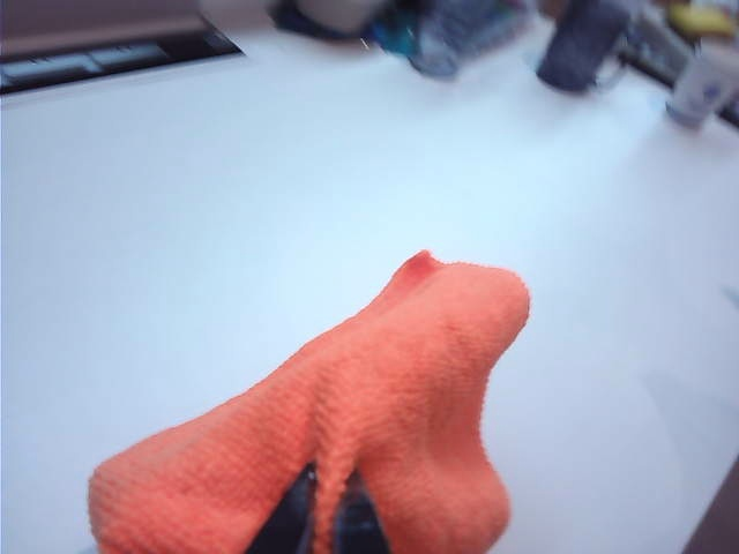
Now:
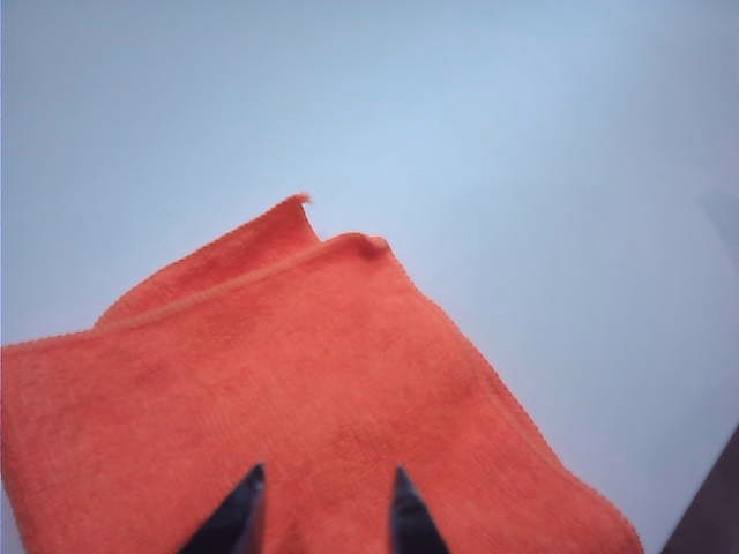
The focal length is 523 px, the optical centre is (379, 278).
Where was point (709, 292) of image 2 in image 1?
[649, 458]
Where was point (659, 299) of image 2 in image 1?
[609, 465]
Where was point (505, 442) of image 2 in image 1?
out of view
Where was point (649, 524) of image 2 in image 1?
out of view
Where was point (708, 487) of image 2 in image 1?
out of view
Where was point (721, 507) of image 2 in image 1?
out of view
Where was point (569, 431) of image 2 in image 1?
out of view
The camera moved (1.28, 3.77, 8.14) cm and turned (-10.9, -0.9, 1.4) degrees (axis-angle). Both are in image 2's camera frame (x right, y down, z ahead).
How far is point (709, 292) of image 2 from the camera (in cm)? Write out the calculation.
Match in image 1: (649, 458)
Lens distortion: small
With the camera's turn undone = (649, 458) rotated by (10.9, 0.9, -1.4) degrees = (650, 347)
Shift in x = 650 − 709 = -59 px
Pixels from centre = 650 − 379 = 271 px
Depth = (focal length × move right − pixels from centre × move ahead) ÷ shift = (523 × 1.28 − 271 × 8.14) ÷ (-59) = (669.44 − 2205.94) ÷ (-59) = -1536.5 ÷ (-59) = 26.0 cm
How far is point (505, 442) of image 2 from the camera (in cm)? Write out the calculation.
Match in image 1: out of view, so can't triangulate
Depth by eye ≈ 19.1 cm
